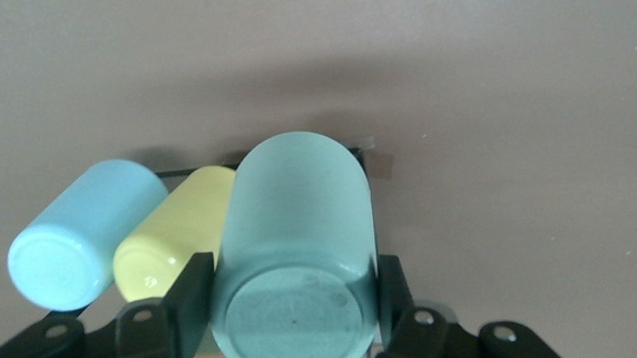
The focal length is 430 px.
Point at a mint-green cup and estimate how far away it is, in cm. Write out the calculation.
Position in the image: (293, 317)
Edge pixels: (219, 258), (375, 258)
Size in the image = 375 - 219 = 156 px
True size ~ 5.5 cm
Depth = focal length * true size / size in the image = 430 * 5.5 / 156 = 15.2 cm
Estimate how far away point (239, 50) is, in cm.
36.5
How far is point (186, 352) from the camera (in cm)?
12.4
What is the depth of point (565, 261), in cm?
39.0
